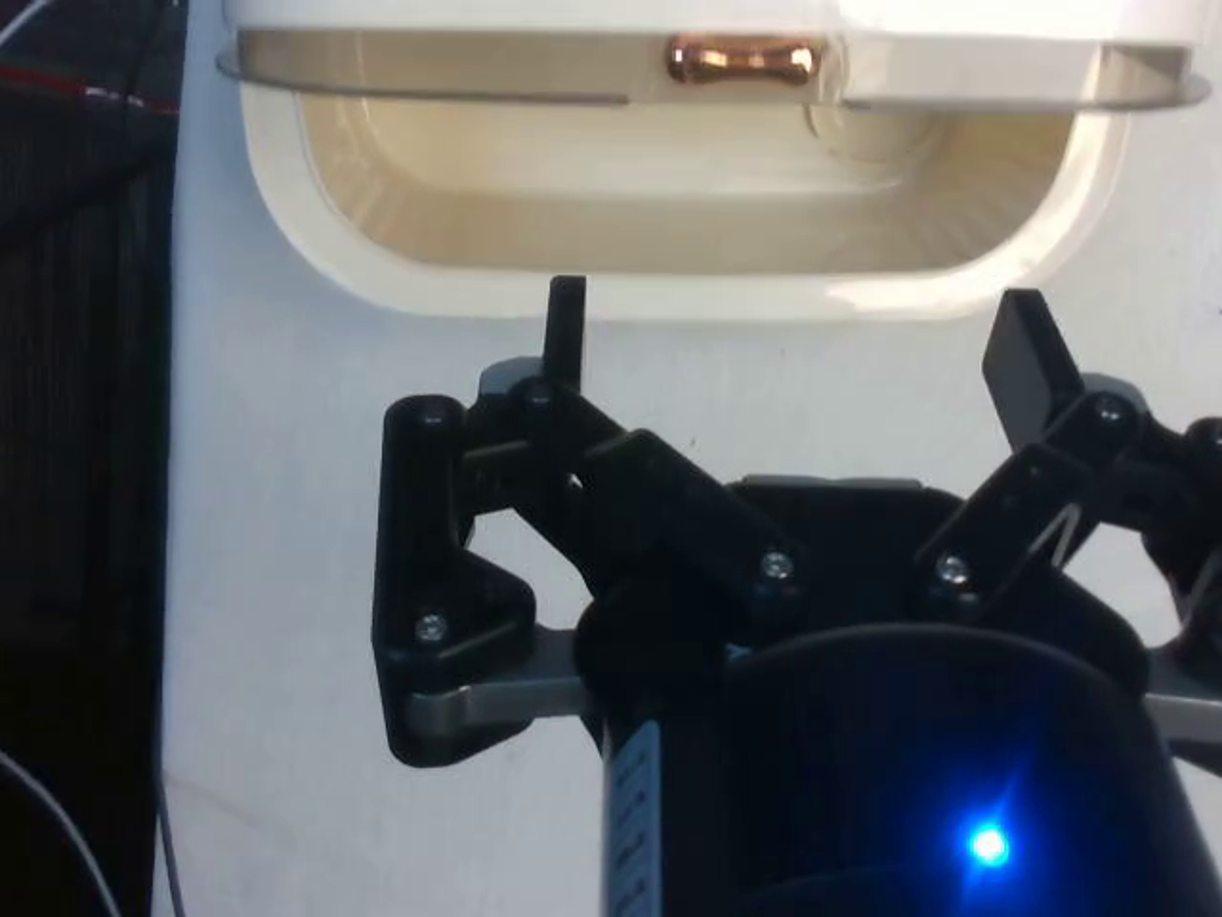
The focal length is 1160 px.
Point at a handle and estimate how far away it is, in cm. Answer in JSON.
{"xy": [739, 60], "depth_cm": 33.1}
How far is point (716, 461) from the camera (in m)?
0.673
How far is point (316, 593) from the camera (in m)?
0.706
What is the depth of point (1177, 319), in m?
0.641
